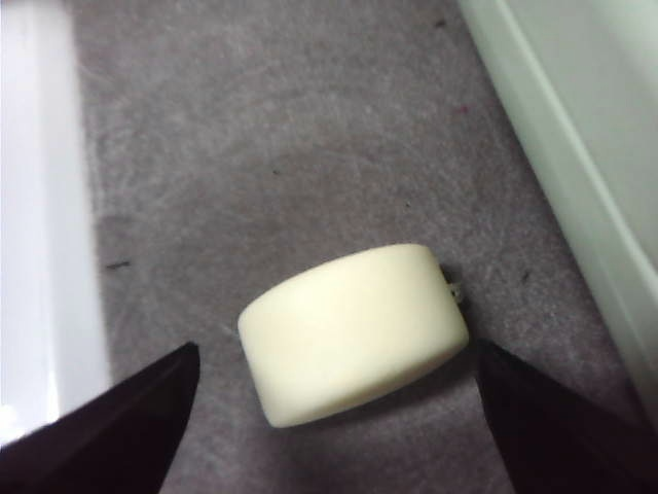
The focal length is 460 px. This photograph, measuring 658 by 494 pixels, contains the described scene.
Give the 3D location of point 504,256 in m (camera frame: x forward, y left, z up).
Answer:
(0.159, -0.057, -0.004)

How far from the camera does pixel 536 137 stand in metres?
0.130

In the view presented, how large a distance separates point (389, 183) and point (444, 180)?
20 millimetres

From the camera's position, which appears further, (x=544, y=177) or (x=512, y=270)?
(x=512, y=270)

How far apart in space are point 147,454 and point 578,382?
0.405 ft

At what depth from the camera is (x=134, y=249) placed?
0.172 meters

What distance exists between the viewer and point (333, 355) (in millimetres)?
115

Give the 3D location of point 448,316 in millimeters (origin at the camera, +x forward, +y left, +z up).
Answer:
(125, -30, -19)

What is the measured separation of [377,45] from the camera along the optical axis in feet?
0.631

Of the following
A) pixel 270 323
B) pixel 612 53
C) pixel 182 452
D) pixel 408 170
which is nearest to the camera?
pixel 612 53

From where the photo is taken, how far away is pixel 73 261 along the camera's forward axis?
0.172m

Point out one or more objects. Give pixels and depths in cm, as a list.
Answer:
- cream bun (356,334): 11.6 cm

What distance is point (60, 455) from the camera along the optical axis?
73 millimetres

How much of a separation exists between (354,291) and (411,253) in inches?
0.82

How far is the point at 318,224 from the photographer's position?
169mm

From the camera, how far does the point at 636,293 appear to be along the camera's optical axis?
0.342 ft

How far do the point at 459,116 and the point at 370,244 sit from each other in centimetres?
6.2

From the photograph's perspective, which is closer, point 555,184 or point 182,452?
point 555,184
